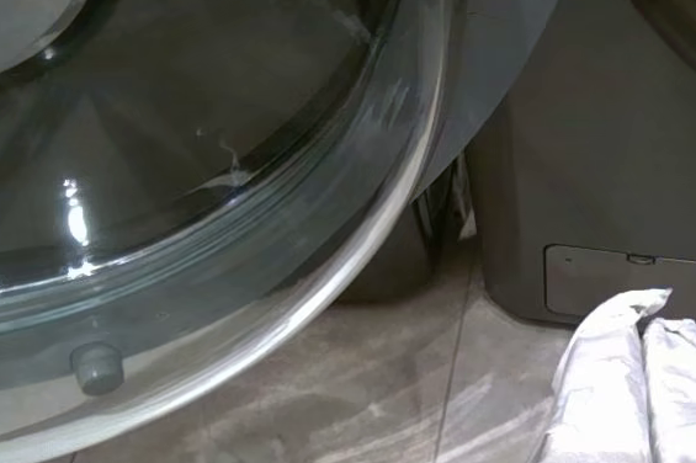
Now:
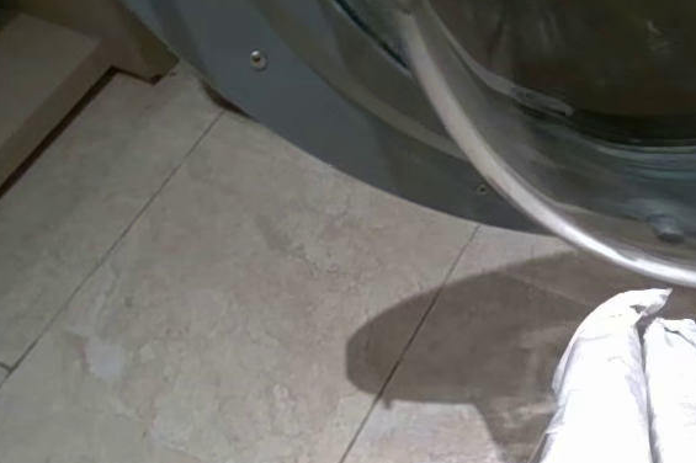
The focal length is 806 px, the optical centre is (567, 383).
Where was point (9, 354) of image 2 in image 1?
out of view
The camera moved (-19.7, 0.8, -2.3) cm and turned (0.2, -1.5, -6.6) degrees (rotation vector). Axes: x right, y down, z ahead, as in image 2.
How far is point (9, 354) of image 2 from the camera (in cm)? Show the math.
Match in image 1: out of view, so can't triangulate
Depth ≈ 78.8 cm
